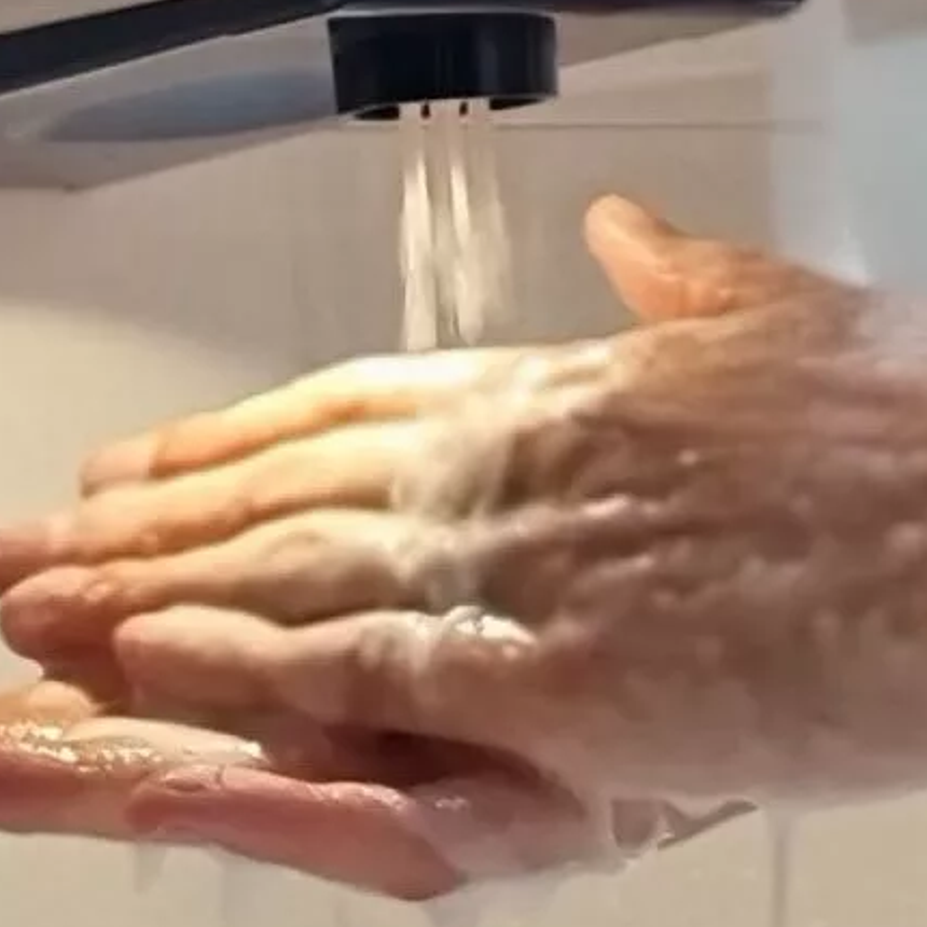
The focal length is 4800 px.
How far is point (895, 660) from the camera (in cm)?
78.8
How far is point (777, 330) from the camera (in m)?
0.846
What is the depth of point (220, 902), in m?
0.973
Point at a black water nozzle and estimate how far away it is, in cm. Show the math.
Position in the image: (440, 63)
Edges: (333, 65), (555, 57)
Size in pixels = sqrt((555 - 333)^2 + (65 - 57)^2) = 222 px
Physical size: about 3.8 cm
Distance from the camera = focal length * physical size / size in pixels = 4800 * 3.8 / 222 = 82.2 cm
